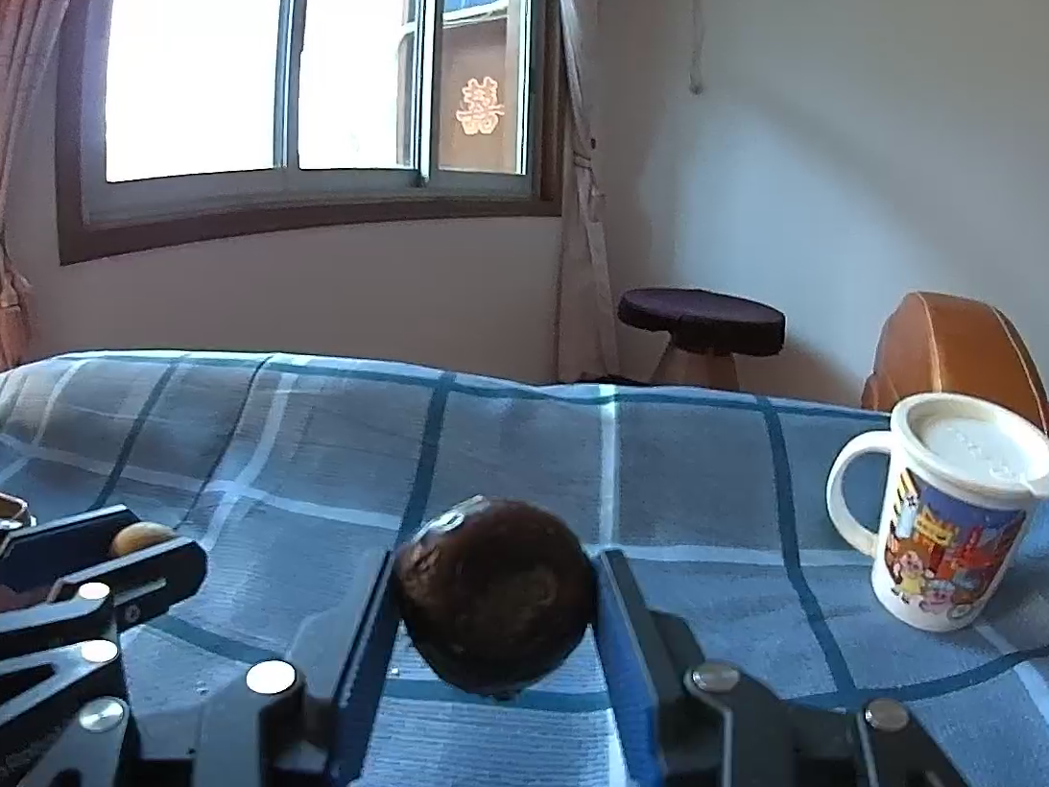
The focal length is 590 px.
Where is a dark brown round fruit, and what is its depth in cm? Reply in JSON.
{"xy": [496, 610], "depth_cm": 10.6}
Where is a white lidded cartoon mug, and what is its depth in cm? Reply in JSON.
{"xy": [949, 512], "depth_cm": 19.8}
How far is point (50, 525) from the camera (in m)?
0.141
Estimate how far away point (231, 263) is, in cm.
127.3
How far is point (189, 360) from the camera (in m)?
0.399
